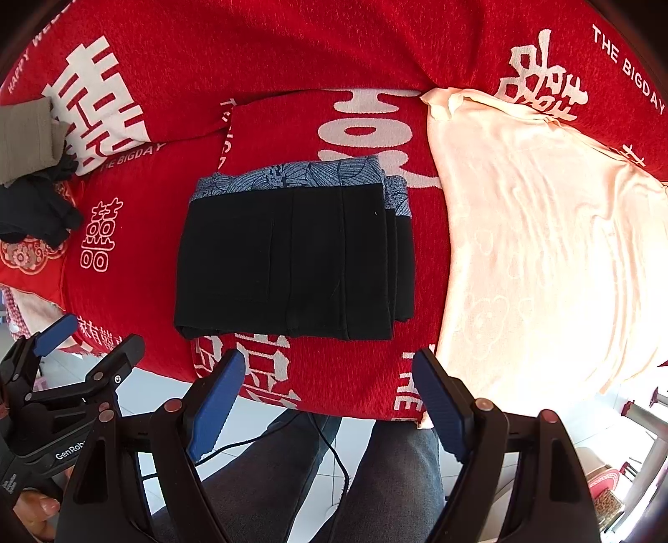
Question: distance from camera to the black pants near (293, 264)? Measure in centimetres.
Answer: approx. 27.6cm

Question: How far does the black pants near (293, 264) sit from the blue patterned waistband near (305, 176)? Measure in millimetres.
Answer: approx. 106mm

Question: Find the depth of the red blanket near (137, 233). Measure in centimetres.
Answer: approx. 41.2cm

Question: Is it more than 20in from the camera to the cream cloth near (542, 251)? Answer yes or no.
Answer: no

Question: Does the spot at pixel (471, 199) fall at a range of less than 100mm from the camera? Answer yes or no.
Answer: no

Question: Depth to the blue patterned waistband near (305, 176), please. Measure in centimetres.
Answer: approx. 28.3cm

